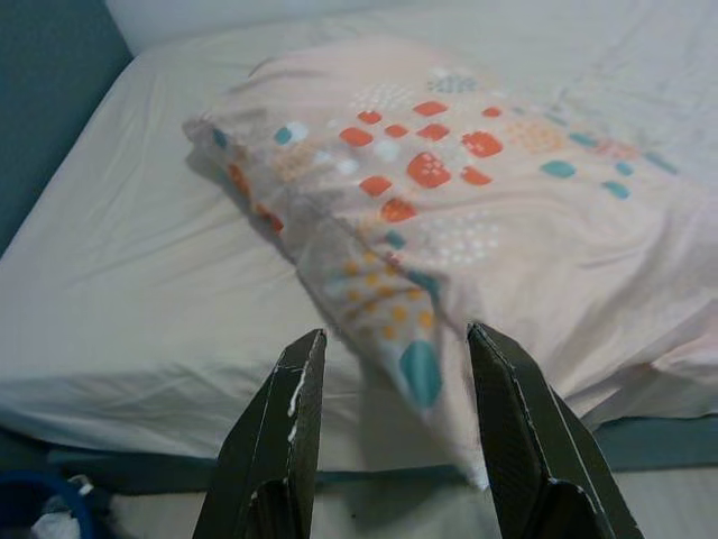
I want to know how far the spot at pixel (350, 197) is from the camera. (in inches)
The spot at pixel (350, 197) sits about 17 inches away.
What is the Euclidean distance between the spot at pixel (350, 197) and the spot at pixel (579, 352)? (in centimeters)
23 centimeters
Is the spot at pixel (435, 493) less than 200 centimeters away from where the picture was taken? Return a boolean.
True
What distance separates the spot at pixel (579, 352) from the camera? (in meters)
I'd say 0.32 meters.
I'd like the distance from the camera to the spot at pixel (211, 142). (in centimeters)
62 centimeters from the camera.
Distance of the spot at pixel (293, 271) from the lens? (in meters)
It's 0.54 meters away.
